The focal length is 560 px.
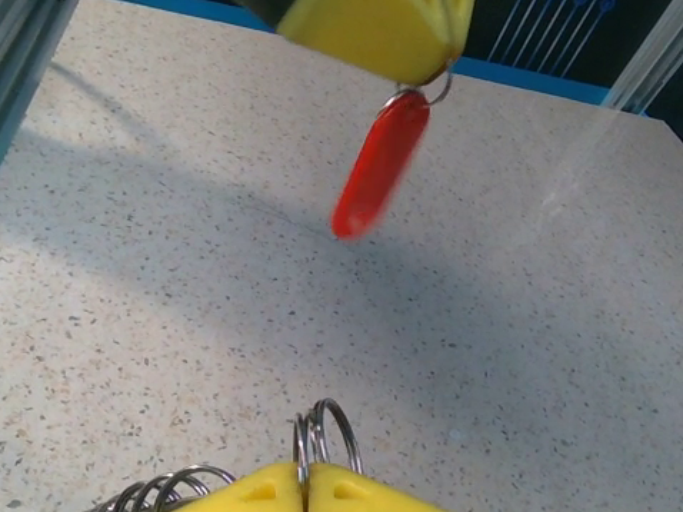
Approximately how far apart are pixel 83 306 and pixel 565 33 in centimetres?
68.0

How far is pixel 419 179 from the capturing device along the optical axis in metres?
0.486

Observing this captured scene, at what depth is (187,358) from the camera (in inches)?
11.57

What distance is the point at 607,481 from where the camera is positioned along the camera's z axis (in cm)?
32.3

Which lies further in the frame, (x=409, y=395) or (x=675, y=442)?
(x=675, y=442)

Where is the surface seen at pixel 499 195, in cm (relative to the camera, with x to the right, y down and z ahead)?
(13.7, -5.3, 50.5)

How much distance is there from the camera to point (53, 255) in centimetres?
31.4

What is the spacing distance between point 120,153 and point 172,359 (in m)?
0.179

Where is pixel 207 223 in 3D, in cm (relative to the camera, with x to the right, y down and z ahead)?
(-9.0, -2.1, 37.1)

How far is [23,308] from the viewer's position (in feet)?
0.930

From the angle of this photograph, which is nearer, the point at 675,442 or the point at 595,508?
the point at 595,508

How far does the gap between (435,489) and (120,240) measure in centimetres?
23.1

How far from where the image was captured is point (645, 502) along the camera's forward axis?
320 mm

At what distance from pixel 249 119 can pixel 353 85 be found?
144 millimetres

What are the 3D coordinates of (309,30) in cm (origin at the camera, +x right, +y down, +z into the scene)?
(-0.8, -5.3, 13.4)

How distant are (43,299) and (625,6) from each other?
0.740 metres

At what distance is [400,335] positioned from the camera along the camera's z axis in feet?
1.161

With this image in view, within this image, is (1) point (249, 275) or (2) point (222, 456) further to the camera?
(1) point (249, 275)

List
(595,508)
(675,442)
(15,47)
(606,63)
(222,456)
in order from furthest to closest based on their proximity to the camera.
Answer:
(606,63), (15,47), (675,442), (595,508), (222,456)

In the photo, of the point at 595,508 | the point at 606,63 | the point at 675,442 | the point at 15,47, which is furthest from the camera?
the point at 606,63

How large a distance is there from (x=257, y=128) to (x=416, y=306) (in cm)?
20.6

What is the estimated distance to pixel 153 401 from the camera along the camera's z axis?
0.887 ft

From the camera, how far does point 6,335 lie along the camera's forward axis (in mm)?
270
